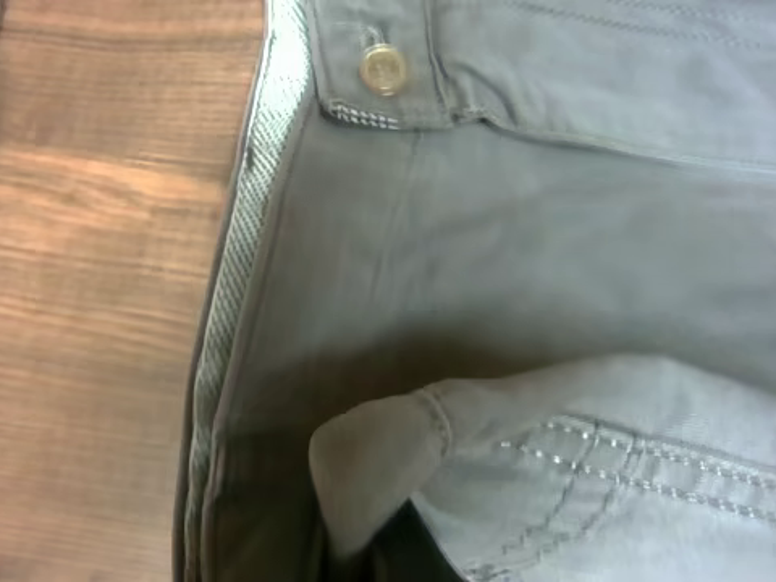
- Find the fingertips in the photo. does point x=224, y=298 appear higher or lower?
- In the photo, point x=224, y=298 appears higher than the fingertips.
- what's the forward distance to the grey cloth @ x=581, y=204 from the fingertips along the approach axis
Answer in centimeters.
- Close to 12.0 centimeters.
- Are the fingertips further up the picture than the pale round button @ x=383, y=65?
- No.
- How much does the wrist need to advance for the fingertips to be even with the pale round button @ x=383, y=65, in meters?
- Estimated 0.127 meters.
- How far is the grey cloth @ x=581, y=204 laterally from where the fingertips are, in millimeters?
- Roughly 88 millimeters to the right for the grey cloth @ x=581, y=204.
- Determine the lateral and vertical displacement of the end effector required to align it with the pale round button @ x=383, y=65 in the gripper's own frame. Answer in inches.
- The in-plane displacement from the gripper axis to the pale round button @ x=383, y=65 amounts to 0.5 inches to the right and 2.5 inches up.
